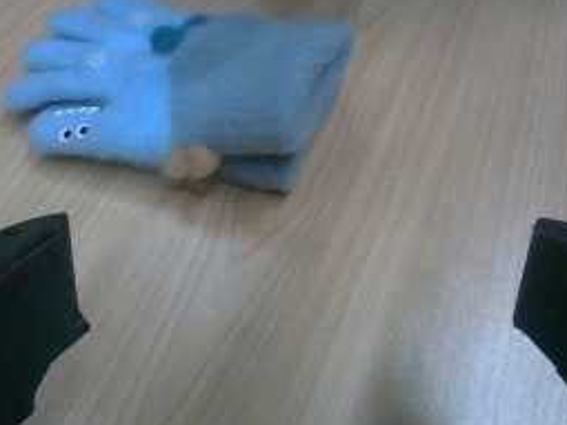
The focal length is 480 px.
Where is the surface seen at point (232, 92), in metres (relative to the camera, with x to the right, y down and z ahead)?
(-0.016, -0.037, 0.149)

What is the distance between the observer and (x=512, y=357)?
131 mm

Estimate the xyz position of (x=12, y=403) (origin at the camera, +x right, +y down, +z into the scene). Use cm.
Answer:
(-3.8, 2.6, 6.3)

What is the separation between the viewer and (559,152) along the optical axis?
173mm

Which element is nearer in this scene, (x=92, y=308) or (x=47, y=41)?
(x=92, y=308)

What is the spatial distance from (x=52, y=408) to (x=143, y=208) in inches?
2.64

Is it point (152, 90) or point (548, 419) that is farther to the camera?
point (152, 90)

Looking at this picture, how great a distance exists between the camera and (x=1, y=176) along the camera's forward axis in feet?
0.555

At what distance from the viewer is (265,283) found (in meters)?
0.144

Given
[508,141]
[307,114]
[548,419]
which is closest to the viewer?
[548,419]

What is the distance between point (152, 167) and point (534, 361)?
0.126m

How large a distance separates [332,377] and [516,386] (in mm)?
47

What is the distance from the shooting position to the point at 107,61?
0.172 m

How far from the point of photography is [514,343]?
133 millimetres

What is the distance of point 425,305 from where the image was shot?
0.140m

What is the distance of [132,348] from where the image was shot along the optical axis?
0.132m

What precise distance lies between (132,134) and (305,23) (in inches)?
2.71

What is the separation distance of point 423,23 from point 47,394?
20.6 cm

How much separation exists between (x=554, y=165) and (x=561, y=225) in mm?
95

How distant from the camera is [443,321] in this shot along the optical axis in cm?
13.7

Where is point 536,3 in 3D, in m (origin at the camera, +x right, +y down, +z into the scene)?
(0.114, -0.094, 0.226)

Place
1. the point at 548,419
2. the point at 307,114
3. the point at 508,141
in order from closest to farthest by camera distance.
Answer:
the point at 548,419, the point at 307,114, the point at 508,141
